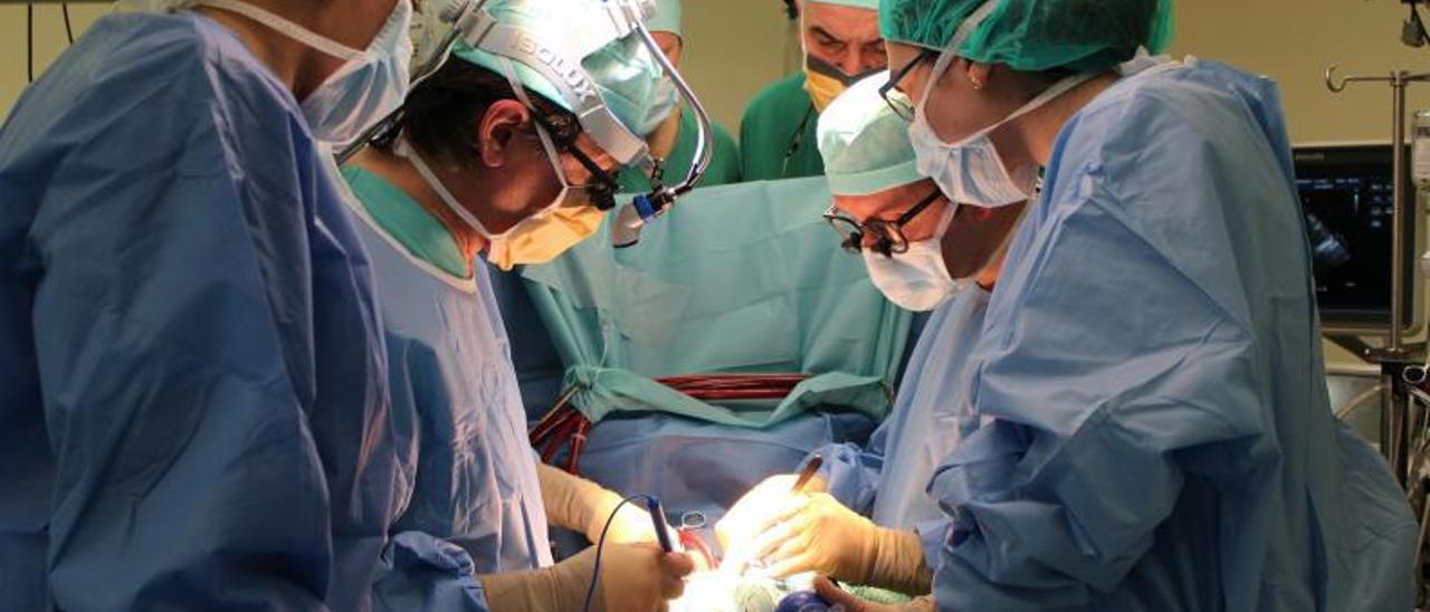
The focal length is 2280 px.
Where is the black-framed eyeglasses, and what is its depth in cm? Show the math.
Location: (877, 228)
Edges: (840, 236), (943, 193)
Size in the image = √((943 − 840)² + (236 − 193)²) = 112 px
Physical size ≈ 12.4 cm
Distance from the camera = focal length × physical size ÷ size in the image = 2280 × 12.4 ÷ 112 = 252.4 cm
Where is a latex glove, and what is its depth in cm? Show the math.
Location: (841, 546)
Edges: (760, 526), (931, 572)
Size in the image = √((931 − 760)² + (572 − 526)²) = 177 px
Physical size ≈ 18.5 cm
Distance from the camera = focal length × physical size ÷ size in the image = 2280 × 18.5 ÷ 177 = 238.3 cm
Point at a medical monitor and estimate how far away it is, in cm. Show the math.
Location: (1354, 235)
Edges: (1338, 144), (1372, 333)
Size in the image = √((1372 − 1338)² + (333 − 144)²) = 192 px
Physical size ≈ 30.4 cm
Distance from the camera = focal length × physical size ÷ size in the image = 2280 × 30.4 ÷ 192 = 361.0 cm
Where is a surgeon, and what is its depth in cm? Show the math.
Location: (931, 378)
Edges: (849, 580), (888, 77)
Size in the image = √((888 − 849)² + (580 − 77)²) = 505 px
Physical size ≈ 55.2 cm
Distance from the camera = focal length × physical size ÷ size in the image = 2280 × 55.2 ÷ 505 = 249.2 cm
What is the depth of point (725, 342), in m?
2.817
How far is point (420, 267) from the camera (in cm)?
221.1
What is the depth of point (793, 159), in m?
3.368
